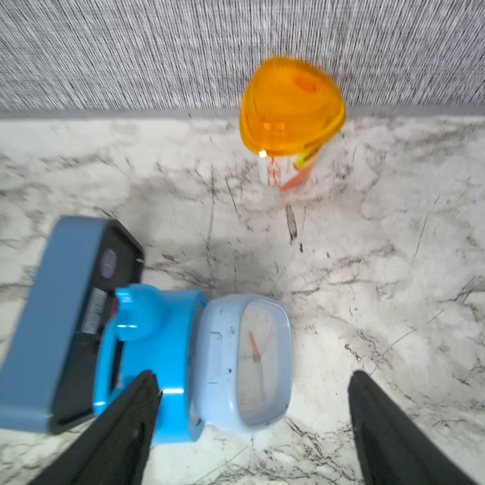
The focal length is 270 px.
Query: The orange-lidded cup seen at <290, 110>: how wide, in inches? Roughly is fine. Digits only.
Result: 3
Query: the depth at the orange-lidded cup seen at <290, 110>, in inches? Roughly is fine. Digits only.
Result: 9
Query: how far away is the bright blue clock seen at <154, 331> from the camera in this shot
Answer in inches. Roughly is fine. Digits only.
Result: 7
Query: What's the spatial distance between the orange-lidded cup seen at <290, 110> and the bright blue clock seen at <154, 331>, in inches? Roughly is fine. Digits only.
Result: 8
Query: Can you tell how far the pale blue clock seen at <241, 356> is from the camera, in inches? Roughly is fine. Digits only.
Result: 8
